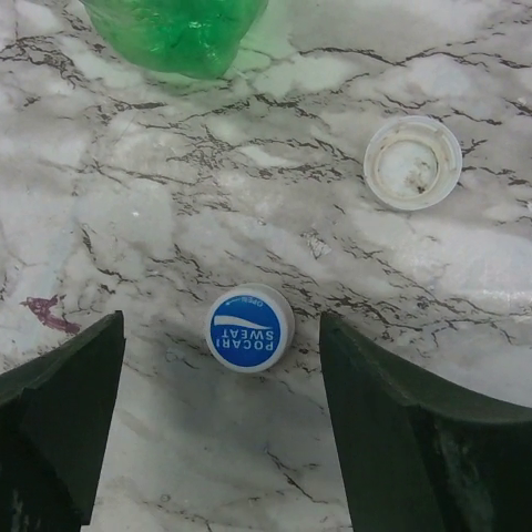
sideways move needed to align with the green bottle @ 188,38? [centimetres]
Left 1.0 cm
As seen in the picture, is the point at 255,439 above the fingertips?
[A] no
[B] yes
[A]
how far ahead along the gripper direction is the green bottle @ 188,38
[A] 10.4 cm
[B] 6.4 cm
[B]
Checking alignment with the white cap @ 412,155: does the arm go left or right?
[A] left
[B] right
[B]
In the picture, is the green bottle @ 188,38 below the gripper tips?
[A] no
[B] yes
[A]
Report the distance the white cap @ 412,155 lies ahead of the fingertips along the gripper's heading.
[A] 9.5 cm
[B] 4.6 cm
[B]
